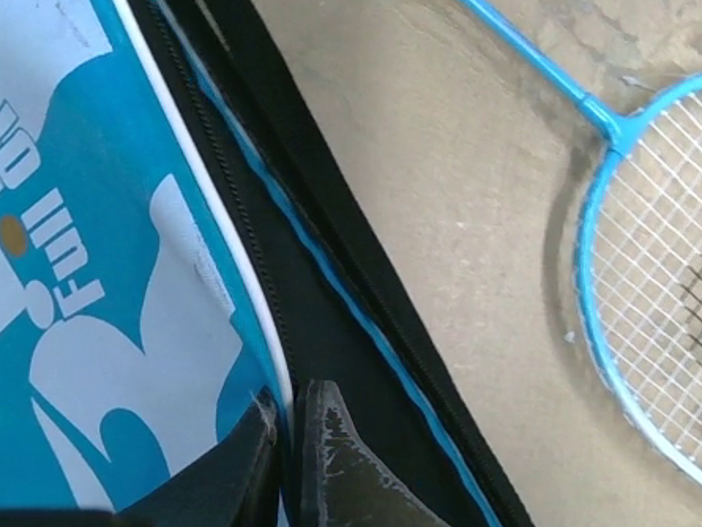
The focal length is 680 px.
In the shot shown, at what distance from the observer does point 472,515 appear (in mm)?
290

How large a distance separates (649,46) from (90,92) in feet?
0.922

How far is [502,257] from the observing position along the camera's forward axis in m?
0.307

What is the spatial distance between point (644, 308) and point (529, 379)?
0.066 m

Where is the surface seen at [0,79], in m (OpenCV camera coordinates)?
(-0.093, -0.048, 0.178)

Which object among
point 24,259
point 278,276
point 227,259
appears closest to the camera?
point 227,259

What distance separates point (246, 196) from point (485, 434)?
0.146 m

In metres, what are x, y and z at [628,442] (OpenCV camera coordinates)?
(0.127, 0.082, 0.308)

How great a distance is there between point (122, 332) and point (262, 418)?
0.191 feet

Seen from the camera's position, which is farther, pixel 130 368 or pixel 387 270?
pixel 387 270

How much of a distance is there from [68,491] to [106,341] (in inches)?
2.07

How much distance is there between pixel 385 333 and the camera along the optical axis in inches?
11.48

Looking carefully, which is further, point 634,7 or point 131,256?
point 634,7

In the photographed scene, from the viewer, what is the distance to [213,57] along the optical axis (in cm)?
29.2

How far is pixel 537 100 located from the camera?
0.320 meters

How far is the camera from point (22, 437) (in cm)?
19.8

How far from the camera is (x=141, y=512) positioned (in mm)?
81

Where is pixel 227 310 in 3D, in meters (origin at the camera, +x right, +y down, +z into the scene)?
(-0.026, 0.010, 0.140)

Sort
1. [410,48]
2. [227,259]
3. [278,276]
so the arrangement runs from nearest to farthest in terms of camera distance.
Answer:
[227,259] → [278,276] → [410,48]

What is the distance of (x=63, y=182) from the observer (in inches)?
6.63

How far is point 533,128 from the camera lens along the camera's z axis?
31.8 centimetres

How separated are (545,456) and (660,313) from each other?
0.288 feet

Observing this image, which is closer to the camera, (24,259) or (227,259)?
(227,259)
